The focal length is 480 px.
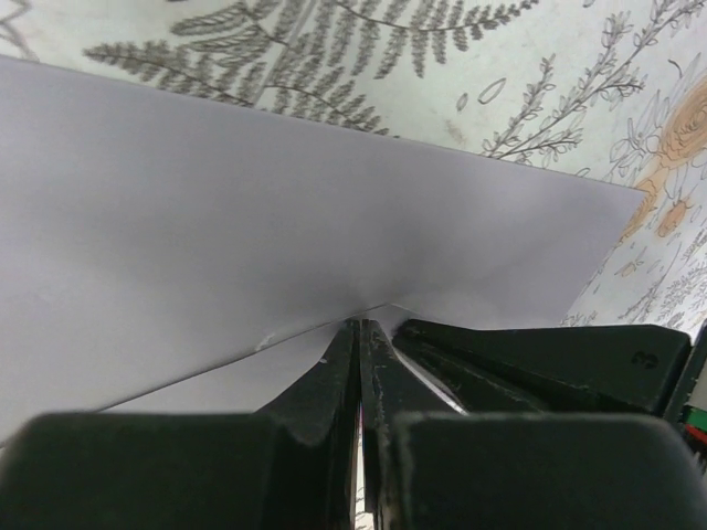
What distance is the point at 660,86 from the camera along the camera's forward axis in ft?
0.508

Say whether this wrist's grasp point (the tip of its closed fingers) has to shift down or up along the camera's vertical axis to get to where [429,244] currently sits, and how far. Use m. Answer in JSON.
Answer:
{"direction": "up", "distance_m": 0.026}

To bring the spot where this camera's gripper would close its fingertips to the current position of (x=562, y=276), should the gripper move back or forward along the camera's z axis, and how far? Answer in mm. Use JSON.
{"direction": "forward", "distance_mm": 49}

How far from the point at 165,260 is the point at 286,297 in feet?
0.116

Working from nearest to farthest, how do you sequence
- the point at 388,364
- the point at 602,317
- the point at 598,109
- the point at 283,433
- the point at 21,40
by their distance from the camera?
the point at 283,433 < the point at 21,40 < the point at 388,364 < the point at 598,109 < the point at 602,317

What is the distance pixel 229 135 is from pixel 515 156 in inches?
3.36

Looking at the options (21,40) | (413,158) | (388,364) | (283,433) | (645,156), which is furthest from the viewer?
(645,156)

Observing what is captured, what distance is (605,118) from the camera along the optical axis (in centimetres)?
15.1

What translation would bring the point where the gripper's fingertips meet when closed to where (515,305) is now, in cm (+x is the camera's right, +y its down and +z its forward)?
(6.4, -0.3, 4.5)

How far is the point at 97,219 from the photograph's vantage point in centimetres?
9.5

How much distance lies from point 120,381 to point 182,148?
0.212 feet

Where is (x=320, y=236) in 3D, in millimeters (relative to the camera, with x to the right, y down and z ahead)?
(-8, -7, 125)

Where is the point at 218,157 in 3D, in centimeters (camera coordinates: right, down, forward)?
(-2.8, -2.2, 9.9)

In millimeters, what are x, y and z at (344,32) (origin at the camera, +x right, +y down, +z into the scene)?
(-2, -47, 96)

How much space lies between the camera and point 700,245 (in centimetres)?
25.4

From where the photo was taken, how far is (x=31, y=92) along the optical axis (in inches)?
3.08

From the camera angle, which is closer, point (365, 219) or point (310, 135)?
point (310, 135)

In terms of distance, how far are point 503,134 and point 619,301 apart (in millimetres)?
158

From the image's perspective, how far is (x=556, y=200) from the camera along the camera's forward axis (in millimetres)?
164

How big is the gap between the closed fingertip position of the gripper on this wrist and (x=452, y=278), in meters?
0.038

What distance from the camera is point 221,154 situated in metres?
0.099

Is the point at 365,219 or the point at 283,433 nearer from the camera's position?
the point at 283,433

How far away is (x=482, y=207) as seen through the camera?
148 mm

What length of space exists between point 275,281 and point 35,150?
6.0 centimetres

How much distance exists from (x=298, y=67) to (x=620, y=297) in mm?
215

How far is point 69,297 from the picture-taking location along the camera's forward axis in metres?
0.102

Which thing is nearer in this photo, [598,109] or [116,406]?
[116,406]
